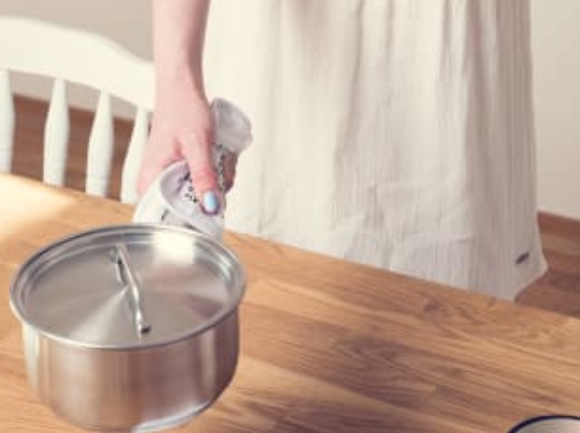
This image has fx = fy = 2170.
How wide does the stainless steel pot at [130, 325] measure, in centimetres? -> About 15.5 cm across.
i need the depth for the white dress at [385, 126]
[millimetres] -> Close to 2171 mm.
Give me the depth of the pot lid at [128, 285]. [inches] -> Roughly 63.2 in.
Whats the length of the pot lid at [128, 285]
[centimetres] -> Around 17.5 cm, longest side.
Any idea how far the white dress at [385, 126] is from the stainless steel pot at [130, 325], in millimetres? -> 671 mm or so.
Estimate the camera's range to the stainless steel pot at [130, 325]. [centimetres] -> 156.4 cm or so.
